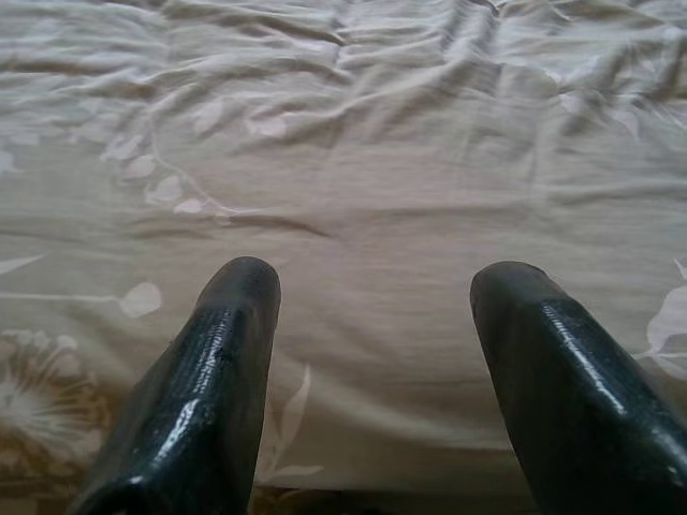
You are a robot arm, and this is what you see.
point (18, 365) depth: 8.6 inches
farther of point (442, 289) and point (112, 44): point (112, 44)
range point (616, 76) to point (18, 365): 18.6 inches
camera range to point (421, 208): 11.1 inches
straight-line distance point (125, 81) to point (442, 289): 10.8 inches
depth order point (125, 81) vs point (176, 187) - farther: point (125, 81)
